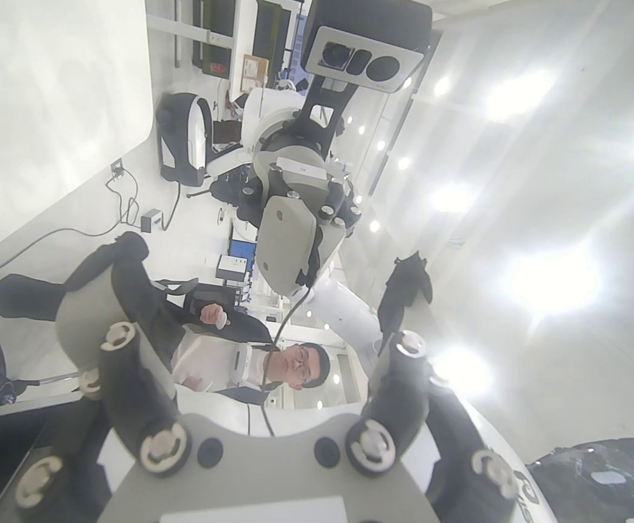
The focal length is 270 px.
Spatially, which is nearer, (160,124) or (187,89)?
(160,124)

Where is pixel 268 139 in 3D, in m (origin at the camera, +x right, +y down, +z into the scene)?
(-0.045, -0.109, 0.237)

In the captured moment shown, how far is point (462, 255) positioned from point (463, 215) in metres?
0.612

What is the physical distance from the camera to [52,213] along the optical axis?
3.330 ft

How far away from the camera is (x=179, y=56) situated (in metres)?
2.069

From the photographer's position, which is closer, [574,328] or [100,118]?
[100,118]

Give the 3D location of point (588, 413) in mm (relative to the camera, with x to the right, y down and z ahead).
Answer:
(2775, 1587, 3339)

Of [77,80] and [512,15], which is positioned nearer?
[77,80]

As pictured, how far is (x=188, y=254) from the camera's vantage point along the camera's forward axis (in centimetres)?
336.5

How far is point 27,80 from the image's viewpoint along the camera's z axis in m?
0.203

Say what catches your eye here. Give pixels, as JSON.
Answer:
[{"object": "zip tie", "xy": [281, 330]}]

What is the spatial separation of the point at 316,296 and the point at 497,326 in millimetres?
4309

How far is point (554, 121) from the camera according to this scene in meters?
3.827

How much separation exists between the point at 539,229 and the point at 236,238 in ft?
17.294

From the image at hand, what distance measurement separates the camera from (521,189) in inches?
158.51

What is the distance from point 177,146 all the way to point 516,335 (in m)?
4.459

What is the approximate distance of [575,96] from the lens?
12.139 ft

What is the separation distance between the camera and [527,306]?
3850 mm
